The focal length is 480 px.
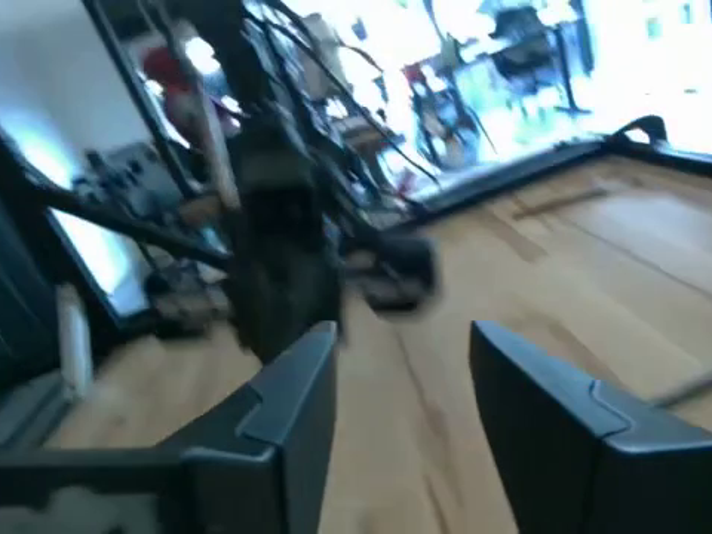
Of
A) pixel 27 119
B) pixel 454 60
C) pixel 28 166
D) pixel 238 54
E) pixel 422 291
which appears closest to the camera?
pixel 422 291

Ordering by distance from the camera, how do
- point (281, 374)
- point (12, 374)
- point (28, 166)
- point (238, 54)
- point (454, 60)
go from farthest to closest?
point (454, 60), point (12, 374), point (28, 166), point (238, 54), point (281, 374)

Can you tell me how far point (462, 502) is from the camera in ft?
0.85

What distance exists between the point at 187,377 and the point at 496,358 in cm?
48.1

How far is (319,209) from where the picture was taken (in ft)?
0.96

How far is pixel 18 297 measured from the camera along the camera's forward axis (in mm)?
2916

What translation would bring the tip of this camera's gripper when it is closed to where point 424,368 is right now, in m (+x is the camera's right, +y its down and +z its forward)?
(0.041, 0.061, 0.265)

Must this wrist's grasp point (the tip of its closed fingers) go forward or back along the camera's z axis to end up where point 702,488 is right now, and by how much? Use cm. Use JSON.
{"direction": "back", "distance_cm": 6.6}

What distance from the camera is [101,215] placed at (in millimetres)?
609

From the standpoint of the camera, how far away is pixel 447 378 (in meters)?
0.35

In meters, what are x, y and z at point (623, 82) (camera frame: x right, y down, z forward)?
(2.362, -1.627, 4.152)

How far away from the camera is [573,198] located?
557 millimetres

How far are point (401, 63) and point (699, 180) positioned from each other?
4.00 metres

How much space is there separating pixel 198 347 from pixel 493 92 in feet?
14.26

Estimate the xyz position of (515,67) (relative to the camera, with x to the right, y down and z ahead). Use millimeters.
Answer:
(1431, -1786, 4257)

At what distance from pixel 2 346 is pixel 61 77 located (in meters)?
3.58

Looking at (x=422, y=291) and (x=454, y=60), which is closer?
(x=422, y=291)

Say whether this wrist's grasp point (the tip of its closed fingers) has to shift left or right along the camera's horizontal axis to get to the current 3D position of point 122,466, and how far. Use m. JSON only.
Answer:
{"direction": "left", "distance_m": 0.030}

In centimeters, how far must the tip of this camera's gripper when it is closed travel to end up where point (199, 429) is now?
5.8

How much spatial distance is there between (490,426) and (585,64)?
16.261ft

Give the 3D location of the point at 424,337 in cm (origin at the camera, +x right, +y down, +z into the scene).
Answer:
(6.0, 6.0, 41.4)

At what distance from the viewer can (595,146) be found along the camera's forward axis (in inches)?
24.96

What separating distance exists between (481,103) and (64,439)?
4.43 m

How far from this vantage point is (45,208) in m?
0.59

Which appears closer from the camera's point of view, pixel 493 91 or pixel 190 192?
pixel 190 192

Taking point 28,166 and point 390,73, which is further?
point 390,73

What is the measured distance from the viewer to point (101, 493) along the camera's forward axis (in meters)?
0.03
